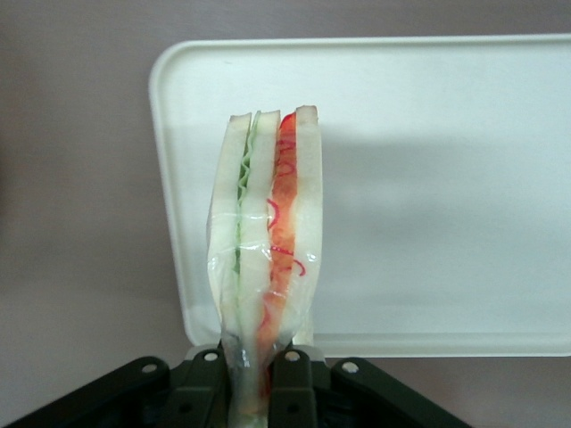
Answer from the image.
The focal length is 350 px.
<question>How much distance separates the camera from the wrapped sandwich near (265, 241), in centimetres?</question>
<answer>14.3 centimetres</answer>
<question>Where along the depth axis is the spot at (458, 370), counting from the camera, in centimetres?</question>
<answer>34.0 centimetres</answer>
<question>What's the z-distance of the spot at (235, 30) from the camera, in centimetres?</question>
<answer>23.6 centimetres</answer>
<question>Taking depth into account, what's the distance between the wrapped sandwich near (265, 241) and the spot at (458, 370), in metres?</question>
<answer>0.300 metres</answer>
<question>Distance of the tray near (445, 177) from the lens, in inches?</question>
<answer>10.6 inches</answer>
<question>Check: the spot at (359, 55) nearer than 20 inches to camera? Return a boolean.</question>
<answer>true</answer>
